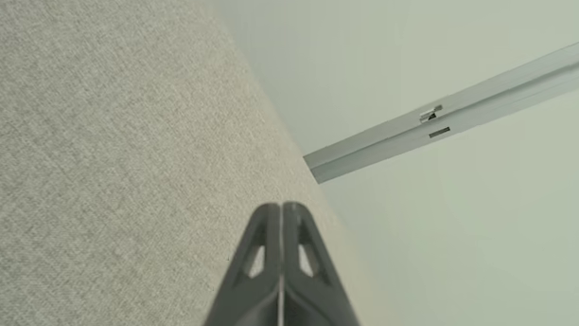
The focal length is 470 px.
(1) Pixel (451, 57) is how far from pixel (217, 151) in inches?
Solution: Around 21.5 inches
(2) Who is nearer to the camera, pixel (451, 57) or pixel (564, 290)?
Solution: Pixel (451, 57)
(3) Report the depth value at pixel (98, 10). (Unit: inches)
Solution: Around 9.9 inches
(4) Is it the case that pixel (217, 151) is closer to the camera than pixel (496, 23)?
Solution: Yes
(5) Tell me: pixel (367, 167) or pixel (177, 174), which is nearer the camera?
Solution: Pixel (177, 174)
